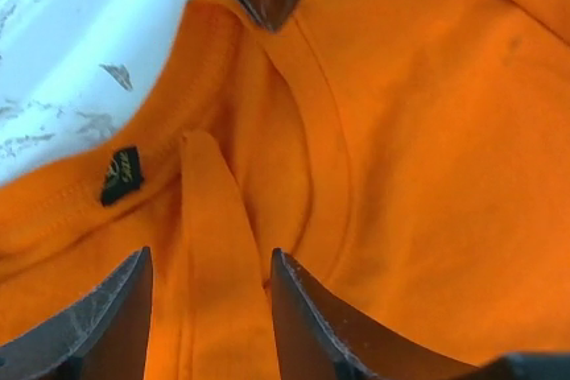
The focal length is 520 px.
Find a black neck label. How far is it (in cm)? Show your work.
Pixel: (123, 180)
Edge pixels: (117, 201), (134, 147)
Apparent size = sqrt((134 - 117)**2 + (201 - 147)**2) = 57 px
True size ~ 2.0 cm
Depth = focal length * true size / apparent size = 520 * 2.0 / 57 = 18.2 cm
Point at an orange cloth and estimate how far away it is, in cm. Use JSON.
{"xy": [432, 137], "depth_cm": 19.5}
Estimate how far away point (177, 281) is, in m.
0.185
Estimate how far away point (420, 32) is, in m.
0.198
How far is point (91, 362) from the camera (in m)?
0.080
